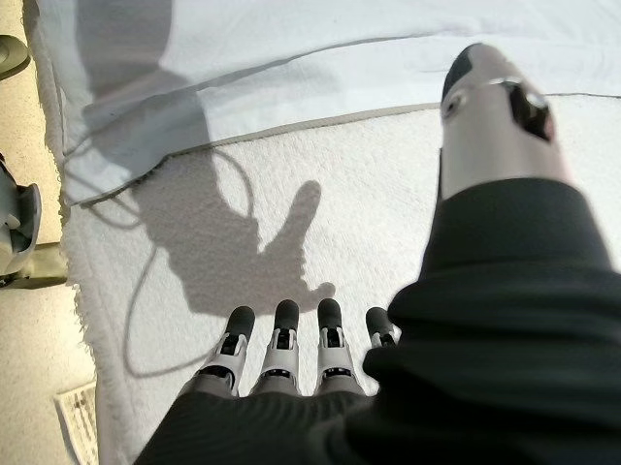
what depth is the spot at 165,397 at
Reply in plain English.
Roughly 25.8 cm.
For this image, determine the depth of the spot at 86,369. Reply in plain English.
45.4 cm or so.
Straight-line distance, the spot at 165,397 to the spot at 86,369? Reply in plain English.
Roughly 29.6 cm in a straight line.
